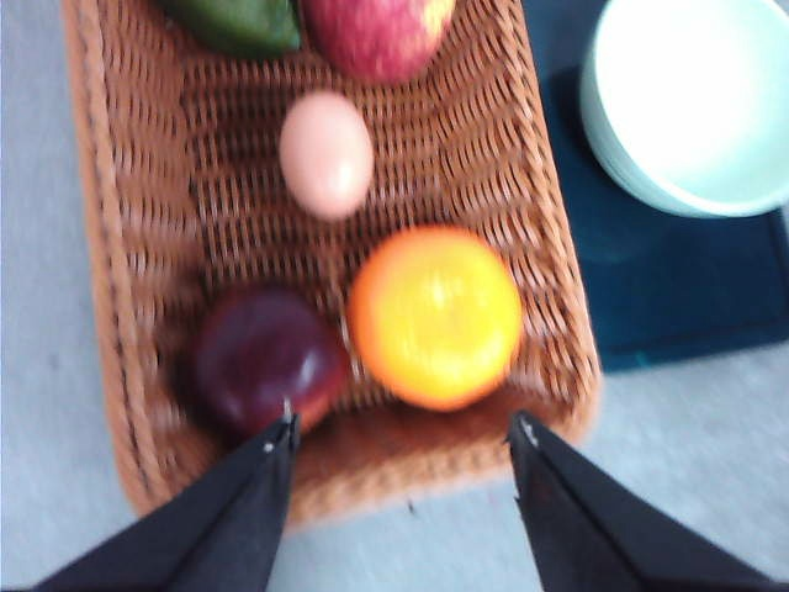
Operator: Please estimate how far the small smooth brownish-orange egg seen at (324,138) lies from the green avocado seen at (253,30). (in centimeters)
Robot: 5.9 centimeters
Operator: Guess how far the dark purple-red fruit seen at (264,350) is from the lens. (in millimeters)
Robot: 210 millimeters
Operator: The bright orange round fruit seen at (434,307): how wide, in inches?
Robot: 3.1 inches
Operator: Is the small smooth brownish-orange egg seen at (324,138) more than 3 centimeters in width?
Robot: yes
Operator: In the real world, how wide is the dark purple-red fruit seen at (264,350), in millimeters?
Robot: 60 millimeters
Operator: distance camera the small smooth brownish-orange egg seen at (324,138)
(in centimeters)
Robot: 25.1 centimeters
